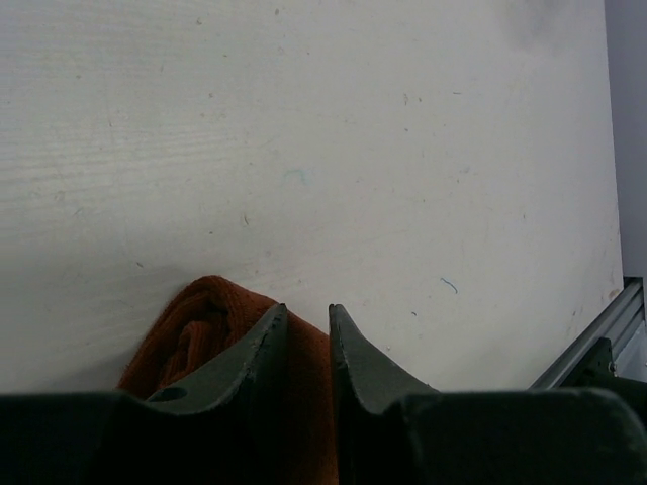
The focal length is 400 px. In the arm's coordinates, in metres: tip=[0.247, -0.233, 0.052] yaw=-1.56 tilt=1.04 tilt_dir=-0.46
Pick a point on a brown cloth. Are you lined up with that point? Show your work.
Brown cloth: pixel (212, 312)
Where the gripper would land if lowered straight down: (251, 300)
Gap right in the image ≈ -0.025 m
Gap up in the image ≈ -0.003 m
Image right, in the arm's axes = (cos(yaw), sin(yaw)) = (cos(-1.56), sin(-1.56)) = (0.011, -1.000)
Image up, in the arm's axes = (-sin(yaw), cos(yaw)) = (1.000, 0.011)
Move = gap right × image right + gap up × image up = -0.025 × (0.011, -1.000) + (-0.003) × (1.000, 0.011) = (-0.003, 0.025) m
Target = tip + move = (0.247, -0.233) + (-0.003, 0.025) = (0.244, -0.208) m
Distance to move = √((-0.003)² + 0.025²) = 0.025 m
Lined up (within 0.02 m)? 0.025 ≥ 0.02, so no
